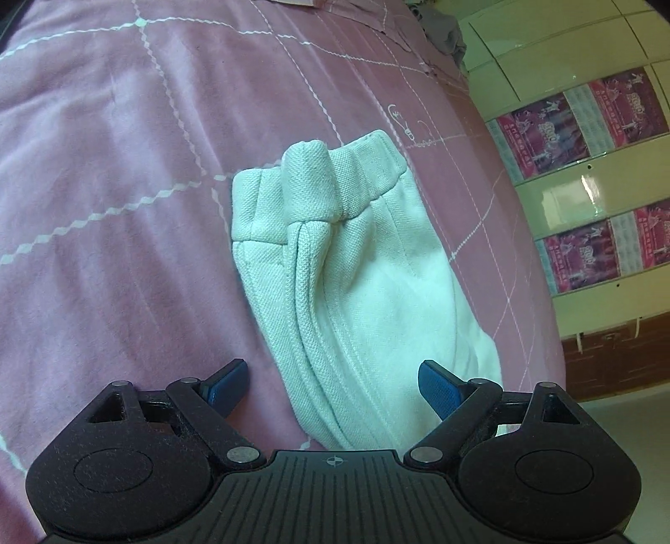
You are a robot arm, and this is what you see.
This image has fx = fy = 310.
Report the depth value at the surface at (137, 94). Answer in a sentence.
Answer:
It's 4.6 in away.
Report the depth value at the surface at (140, 221). Answer in a sentence.
Answer:
It's 4.3 in away.
Report the depth value at the surface at (331, 329). Answer in a sentence.
Answer:
It's 6.2 in away.
